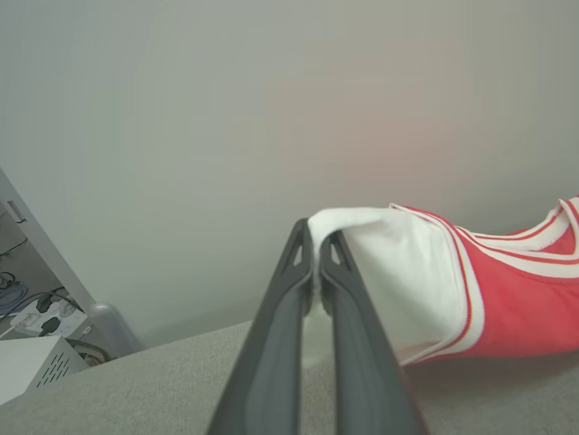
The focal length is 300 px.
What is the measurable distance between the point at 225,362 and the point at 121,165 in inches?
11.26

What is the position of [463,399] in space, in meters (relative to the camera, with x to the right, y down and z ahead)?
(0.126, 0.133, 0.206)

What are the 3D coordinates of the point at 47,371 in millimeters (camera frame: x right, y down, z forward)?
(-453, 290, 556)

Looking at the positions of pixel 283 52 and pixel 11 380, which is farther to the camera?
pixel 11 380

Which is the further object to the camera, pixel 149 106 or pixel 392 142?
pixel 392 142

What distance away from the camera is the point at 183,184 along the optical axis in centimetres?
42.0

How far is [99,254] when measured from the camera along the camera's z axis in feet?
1.51

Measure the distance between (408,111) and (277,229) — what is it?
0.27 meters

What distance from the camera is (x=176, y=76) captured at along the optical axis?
1.130 ft

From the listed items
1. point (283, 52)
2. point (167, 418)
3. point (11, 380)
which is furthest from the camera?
point (11, 380)

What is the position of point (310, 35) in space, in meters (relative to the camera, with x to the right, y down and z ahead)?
(0.026, -0.219, 0.341)

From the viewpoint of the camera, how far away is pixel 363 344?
0.06 metres

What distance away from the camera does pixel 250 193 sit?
1.458 ft

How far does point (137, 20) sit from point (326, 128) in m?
0.25

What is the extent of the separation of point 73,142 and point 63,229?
0.458 ft

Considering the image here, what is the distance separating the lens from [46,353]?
565 mm

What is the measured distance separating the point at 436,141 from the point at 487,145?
99 mm

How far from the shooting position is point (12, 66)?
313 mm

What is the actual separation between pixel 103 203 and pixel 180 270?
0.518 feet

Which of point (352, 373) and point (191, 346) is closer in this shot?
point (352, 373)

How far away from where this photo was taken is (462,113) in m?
0.43

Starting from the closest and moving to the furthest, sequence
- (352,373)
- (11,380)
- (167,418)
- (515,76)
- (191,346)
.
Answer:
(352,373) → (167,418) → (191,346) → (515,76) → (11,380)

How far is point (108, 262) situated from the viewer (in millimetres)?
473
